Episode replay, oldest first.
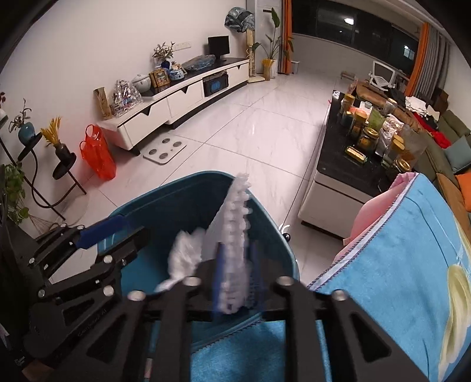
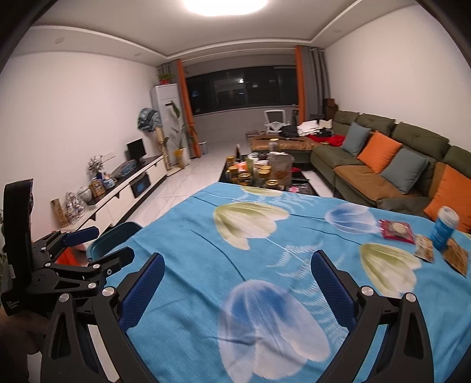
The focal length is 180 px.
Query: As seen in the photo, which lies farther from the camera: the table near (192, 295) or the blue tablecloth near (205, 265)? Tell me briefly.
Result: The blue tablecloth sits farther back.
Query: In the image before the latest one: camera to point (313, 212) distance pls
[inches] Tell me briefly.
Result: Roughly 31.5 inches.
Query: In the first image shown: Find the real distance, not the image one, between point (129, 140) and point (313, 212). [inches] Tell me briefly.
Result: Approximately 50.9 inches.
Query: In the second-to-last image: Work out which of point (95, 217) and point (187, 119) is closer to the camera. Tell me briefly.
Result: Closer: point (95, 217)
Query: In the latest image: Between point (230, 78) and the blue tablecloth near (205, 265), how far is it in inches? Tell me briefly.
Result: My estimate is 191.4 inches.
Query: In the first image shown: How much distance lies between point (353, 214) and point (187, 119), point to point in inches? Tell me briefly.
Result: Roughly 63.5 inches.
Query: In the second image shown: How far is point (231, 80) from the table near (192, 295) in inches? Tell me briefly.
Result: Approximately 193.3 inches.
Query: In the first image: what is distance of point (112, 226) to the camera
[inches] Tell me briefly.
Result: Maybe 5.6 inches.
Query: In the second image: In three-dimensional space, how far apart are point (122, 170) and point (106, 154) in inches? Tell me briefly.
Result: Roughly 13.5 inches in a straight line.
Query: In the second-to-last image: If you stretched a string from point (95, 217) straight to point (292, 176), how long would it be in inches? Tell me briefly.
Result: I get 53.3 inches.
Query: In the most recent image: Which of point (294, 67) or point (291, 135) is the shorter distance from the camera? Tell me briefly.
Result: Point (291, 135) is closer.
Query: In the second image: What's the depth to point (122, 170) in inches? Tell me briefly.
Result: I'd estimate 80.9 inches.
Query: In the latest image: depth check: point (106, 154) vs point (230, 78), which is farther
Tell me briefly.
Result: That would be point (230, 78).
